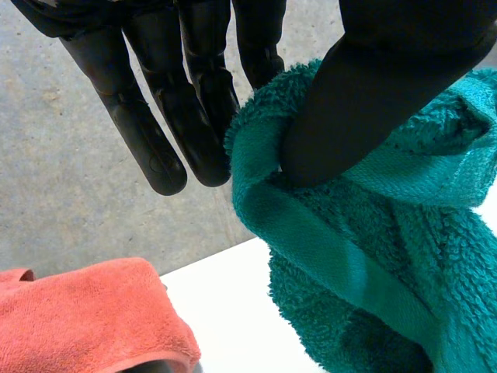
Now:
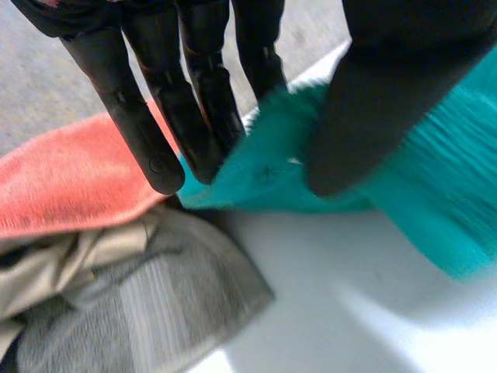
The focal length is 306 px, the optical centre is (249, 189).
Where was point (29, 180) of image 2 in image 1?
[9, 336]
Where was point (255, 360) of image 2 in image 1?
out of view
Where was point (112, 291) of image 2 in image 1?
out of view
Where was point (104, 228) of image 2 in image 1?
out of view
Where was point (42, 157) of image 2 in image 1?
[31, 306]
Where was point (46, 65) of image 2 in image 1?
[76, 164]
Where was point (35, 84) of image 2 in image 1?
[61, 177]
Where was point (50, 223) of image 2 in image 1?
out of view
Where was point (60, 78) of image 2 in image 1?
[84, 176]
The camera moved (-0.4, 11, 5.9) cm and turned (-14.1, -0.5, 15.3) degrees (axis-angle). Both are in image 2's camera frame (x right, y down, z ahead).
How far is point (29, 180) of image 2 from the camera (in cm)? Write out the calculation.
Match in image 1: (9, 336)
Lens distortion: small
With the camera's turn undone = (9, 336) rotated by (14.1, 0.5, -15.3) degrees = (70, 302)
Disparity in y = 302 - 180 = 122 px
Pixels from centre = 302 - 189 = 113 px
Depth = (focal length * move down - pixels from centre * move ahead) / disparity = (306 * 11 - 113 * 5.9) / 122 = (3366 - 666.7) / 122 = 2699.3 / 122 = 22.1 cm
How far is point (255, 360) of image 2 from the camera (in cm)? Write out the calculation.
Match in image 1: out of view, so can't triangulate
Depth by eye: about 17.6 cm
